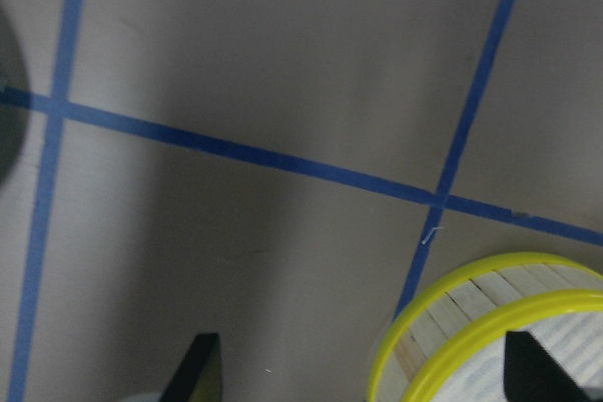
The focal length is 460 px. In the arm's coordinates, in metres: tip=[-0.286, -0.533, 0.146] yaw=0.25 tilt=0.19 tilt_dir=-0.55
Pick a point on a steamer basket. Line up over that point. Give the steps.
Steamer basket: at (439, 358)
Going straight down, the gripper lands at: (313, 213)
Gap right in the image ≈ 0.068 m
Gap up in the image ≈ -0.074 m
Image right, in the arm's axes = (cos(yaw), sin(yaw)) = (cos(0.25), sin(0.25)) = (0.969, 0.247)
Image up, in the arm's axes = (-sin(yaw), cos(yaw)) = (-0.247, 0.969)
Move = gap right · image right + gap up · image up = 0.068 · (0.969, 0.247) + (-0.074) · (-0.247, 0.969) = (0.084, -0.055) m
Goal = tip + move = (-0.286, -0.533) + (0.084, -0.055) = (-0.202, -0.588) m
Distance to move = √(0.084² + (-0.055)²) = 0.100 m
Already lined up (within 0.02 m)? 0.100 ≥ 0.02, so no
